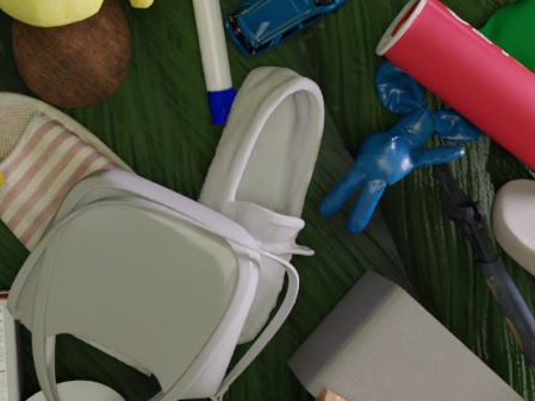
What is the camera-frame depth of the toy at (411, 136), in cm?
97.0
